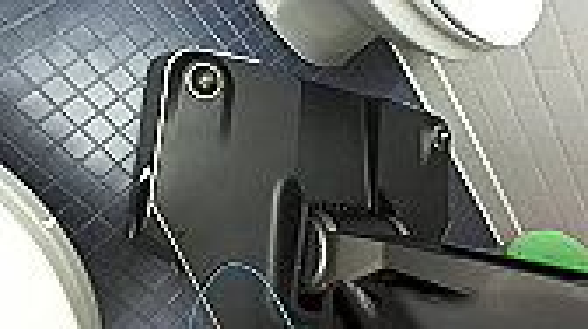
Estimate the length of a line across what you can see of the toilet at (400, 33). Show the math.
Real size ≈ 54.8 cm
Edge pixels: (278, 33), (530, 33)
Apparent size = 530 − 278 = 252 px
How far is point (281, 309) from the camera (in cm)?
45.6
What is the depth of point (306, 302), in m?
0.523
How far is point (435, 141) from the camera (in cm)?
71.7
